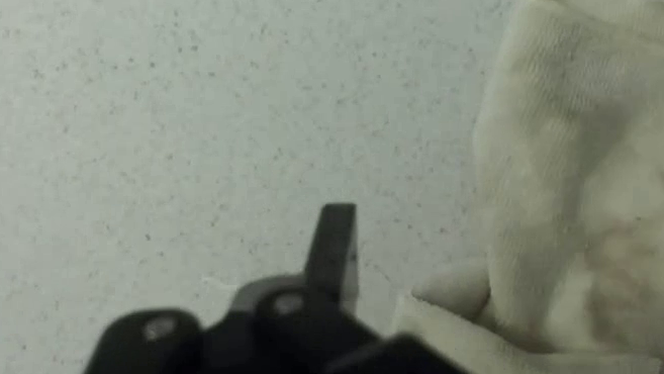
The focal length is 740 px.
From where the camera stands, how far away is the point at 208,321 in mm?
363

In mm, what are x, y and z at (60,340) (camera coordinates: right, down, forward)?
(-131, 74, 383)

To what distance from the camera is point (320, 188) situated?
33.4 cm

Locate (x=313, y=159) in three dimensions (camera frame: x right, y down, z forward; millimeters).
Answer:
(-8, -13, 332)

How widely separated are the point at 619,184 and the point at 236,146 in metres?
0.17

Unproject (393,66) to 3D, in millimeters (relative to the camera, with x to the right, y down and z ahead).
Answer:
(27, -52, 315)

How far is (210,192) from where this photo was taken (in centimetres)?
34.6

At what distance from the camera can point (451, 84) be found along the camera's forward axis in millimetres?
311

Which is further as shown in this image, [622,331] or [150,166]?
[150,166]

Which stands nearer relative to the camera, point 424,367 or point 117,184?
point 424,367

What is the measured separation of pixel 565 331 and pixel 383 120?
123 millimetres

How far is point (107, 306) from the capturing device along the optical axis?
0.37 m

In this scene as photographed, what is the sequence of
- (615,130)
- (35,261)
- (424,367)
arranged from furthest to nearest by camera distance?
(35,261) → (615,130) → (424,367)

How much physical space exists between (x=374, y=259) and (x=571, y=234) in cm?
8.8

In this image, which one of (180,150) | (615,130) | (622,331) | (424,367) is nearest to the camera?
(424,367)

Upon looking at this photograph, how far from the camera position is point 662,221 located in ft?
0.99

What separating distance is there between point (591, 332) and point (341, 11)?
178mm

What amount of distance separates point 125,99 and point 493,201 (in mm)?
172

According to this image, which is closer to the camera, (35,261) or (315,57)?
(315,57)

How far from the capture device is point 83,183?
1.182 feet

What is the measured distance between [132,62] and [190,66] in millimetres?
27

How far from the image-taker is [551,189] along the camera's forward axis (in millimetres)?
306

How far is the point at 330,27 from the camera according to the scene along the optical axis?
0.32m
